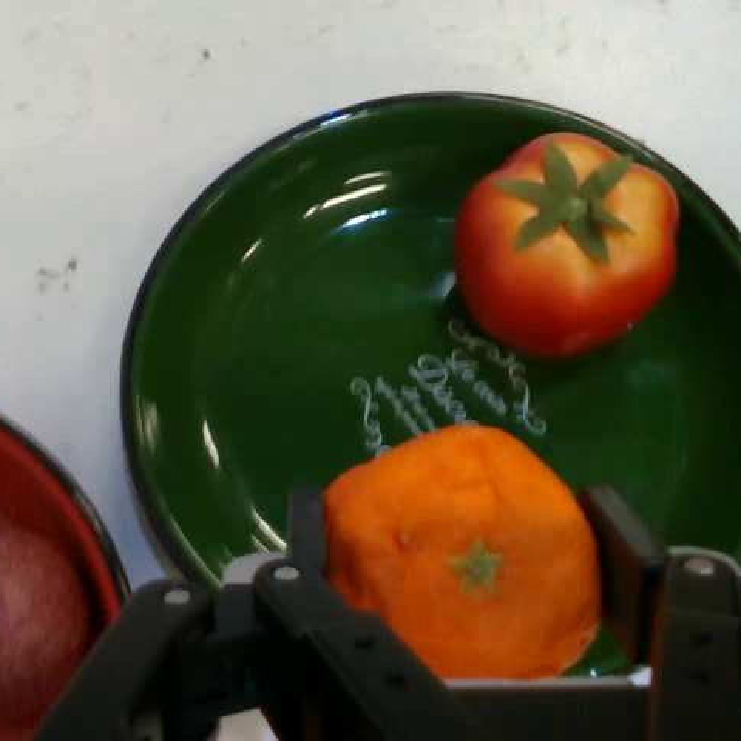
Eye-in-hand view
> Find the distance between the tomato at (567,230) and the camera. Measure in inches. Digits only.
12
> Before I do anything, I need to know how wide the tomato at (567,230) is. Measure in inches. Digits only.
3
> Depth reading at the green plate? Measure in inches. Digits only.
14
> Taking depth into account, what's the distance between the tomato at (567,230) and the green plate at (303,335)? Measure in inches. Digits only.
4
